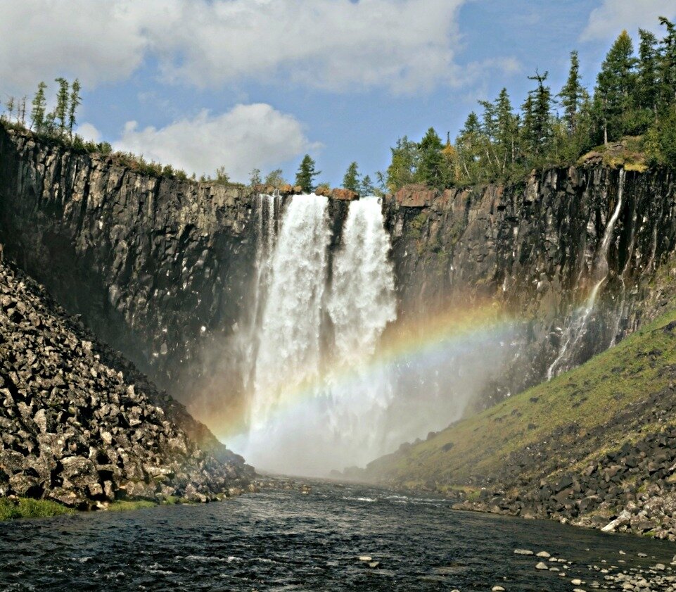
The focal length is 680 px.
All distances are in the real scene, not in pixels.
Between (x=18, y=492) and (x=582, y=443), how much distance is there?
36122 mm

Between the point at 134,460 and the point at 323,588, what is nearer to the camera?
the point at 323,588

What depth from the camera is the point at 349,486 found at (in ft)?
192

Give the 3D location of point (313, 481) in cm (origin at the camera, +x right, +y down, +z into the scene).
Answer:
(-222, 1676, 6106)

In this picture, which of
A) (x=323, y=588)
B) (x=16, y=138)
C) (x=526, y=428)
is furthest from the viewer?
(x=16, y=138)

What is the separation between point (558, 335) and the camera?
7375 cm

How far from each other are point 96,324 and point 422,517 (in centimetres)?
5209

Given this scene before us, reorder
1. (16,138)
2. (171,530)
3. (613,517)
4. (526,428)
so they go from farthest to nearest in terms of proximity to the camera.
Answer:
(16,138) > (526,428) > (613,517) > (171,530)

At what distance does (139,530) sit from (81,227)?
56.3 m

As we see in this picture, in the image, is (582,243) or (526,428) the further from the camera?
(582,243)

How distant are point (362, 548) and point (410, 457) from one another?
1666 inches

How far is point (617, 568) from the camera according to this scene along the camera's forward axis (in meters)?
24.4

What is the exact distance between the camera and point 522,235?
78.6m

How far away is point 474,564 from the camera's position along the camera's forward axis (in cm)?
2538

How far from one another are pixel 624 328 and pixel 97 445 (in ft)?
177

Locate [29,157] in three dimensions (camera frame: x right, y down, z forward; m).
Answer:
(-33.69, -15.12, 73.81)

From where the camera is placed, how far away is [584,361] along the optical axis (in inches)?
2768

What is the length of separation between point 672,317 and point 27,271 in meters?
63.9

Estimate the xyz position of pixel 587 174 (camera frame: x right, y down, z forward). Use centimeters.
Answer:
(2701, -1312, 7338)

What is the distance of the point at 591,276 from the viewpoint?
239ft

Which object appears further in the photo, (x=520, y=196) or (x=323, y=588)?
(x=520, y=196)

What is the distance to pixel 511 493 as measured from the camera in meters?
46.2

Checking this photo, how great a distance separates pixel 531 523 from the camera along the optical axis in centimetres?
3725
